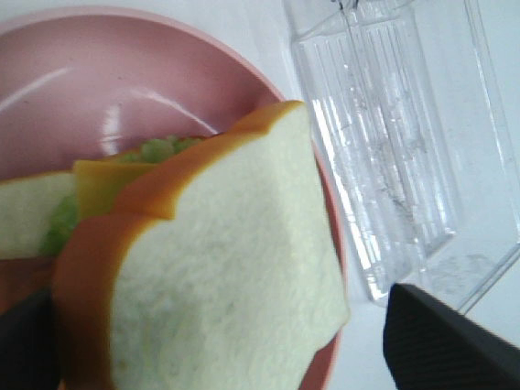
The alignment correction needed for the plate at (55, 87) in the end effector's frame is 6.6 centimetres left and 5.0 centimetres up.
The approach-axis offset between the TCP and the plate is 8.4 centimetres.
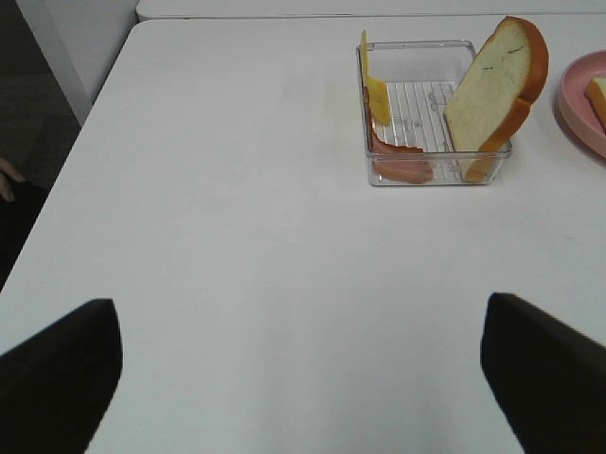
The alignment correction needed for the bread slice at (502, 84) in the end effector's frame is 18.5 centimetres right and 2.5 centimetres up.
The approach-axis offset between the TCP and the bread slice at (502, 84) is 32.9 centimetres.
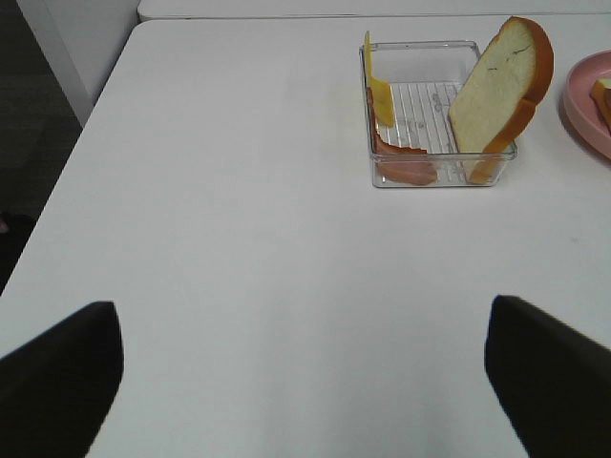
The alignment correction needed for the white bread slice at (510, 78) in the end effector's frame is 18.7 centimetres right and 3.0 centimetres up.
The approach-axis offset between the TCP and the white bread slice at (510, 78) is 32.8 centimetres.
